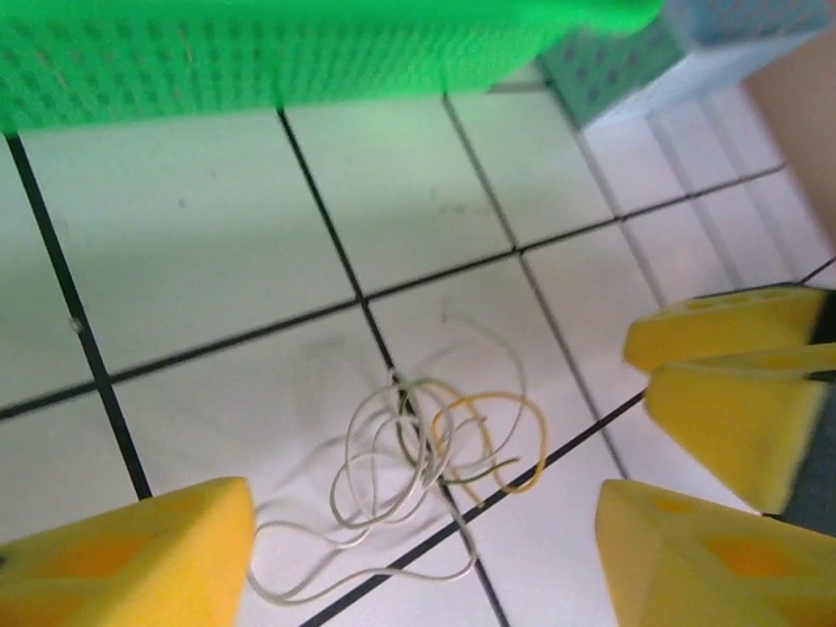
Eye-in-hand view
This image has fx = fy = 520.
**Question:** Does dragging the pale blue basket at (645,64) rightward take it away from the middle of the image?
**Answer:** yes

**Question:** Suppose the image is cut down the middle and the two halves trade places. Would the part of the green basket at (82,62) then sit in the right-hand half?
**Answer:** yes

